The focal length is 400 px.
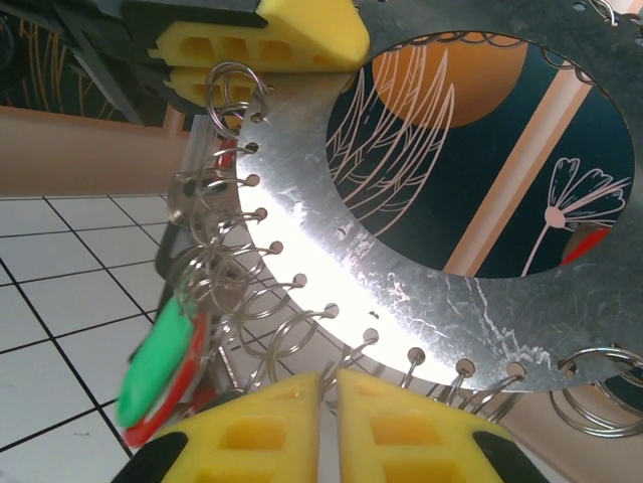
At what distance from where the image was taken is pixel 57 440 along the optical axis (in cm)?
31.8

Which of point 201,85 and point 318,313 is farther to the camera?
point 201,85

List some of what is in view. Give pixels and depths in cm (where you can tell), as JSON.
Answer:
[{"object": "green tag", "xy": [156, 367], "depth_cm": 12.1}, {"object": "small wire split rings", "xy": [291, 337]}]

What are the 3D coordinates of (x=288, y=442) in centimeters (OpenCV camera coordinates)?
(-0.5, 3.1, 6.2)

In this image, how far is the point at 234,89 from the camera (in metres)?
0.133

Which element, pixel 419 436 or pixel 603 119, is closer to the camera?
pixel 419 436

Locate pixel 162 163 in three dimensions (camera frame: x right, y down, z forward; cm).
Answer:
(-33.8, -17.5, 84.1)

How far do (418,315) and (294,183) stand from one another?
4.9cm

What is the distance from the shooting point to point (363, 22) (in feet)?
0.437

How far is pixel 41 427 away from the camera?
32.3cm

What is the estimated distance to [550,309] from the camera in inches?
3.66

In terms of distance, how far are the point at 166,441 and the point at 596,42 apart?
0.155 m

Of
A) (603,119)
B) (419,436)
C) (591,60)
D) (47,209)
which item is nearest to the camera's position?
(419,436)

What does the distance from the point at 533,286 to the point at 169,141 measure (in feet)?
2.798

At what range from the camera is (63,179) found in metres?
0.693

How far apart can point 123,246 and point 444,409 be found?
604 millimetres

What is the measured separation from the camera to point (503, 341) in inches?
3.61

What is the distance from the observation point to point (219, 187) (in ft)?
0.388
